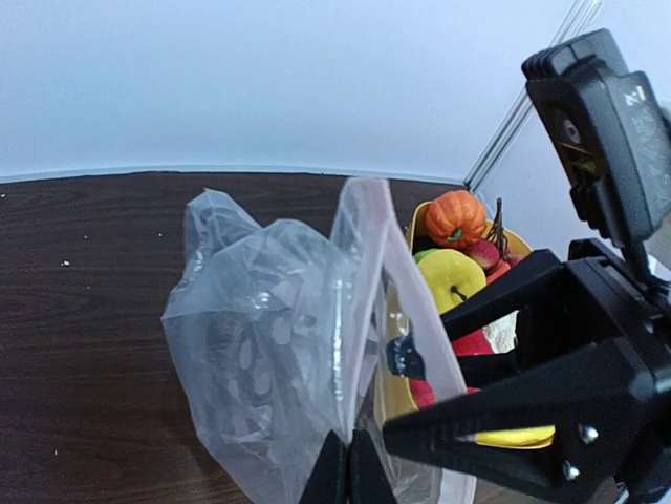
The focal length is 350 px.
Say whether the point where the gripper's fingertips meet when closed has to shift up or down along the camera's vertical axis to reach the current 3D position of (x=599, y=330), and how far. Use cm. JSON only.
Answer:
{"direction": "up", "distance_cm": 3.2}

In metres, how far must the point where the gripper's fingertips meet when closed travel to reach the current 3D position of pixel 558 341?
0.10

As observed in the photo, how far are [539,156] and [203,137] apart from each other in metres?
0.62

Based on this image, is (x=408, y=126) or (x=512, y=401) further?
(x=408, y=126)

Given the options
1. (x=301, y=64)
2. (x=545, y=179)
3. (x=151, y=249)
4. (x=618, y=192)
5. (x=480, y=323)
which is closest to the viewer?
(x=618, y=192)

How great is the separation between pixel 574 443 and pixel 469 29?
606 mm

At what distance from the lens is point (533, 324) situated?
12.7 centimetres

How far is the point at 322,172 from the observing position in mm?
618

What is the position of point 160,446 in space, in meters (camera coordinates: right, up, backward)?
(-0.181, -0.182, -0.285)

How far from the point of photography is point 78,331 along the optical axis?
31.9 centimetres

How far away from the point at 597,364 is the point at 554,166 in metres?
0.65

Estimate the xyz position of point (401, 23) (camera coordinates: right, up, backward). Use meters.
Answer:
(0.086, 0.363, -0.448)

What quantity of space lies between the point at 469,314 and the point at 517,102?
2.223 feet

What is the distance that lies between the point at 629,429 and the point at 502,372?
7.6 centimetres

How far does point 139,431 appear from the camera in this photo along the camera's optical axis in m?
0.29

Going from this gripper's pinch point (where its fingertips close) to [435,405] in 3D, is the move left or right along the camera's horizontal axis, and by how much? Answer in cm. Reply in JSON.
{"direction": "right", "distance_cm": 2.6}

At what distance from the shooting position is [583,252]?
0.13 meters

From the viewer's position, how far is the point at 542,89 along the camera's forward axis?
3.06 inches

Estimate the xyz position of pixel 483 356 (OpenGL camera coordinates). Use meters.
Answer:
(0.063, -0.042, -0.146)

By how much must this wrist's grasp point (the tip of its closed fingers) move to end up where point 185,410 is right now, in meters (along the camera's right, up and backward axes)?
(-0.164, -0.098, -0.222)

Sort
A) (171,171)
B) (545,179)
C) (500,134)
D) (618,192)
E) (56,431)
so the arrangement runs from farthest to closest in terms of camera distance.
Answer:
1. (500,134)
2. (545,179)
3. (171,171)
4. (56,431)
5. (618,192)

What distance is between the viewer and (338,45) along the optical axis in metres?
0.46

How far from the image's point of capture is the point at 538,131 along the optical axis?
23.82 inches

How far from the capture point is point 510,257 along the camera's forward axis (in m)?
0.43

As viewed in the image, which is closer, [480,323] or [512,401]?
[512,401]

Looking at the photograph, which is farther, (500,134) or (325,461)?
(500,134)

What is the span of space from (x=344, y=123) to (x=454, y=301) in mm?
397
